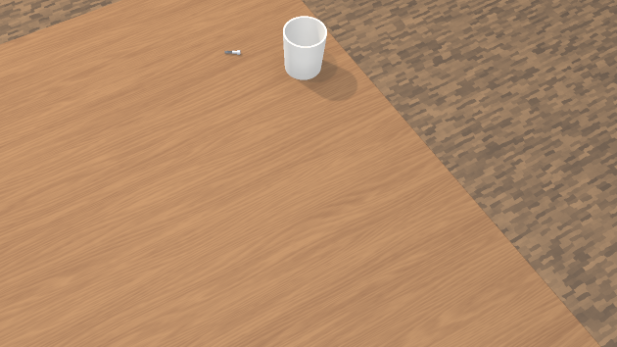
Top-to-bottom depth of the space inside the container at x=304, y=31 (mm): 76
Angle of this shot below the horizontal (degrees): 57
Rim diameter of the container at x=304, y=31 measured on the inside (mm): 62
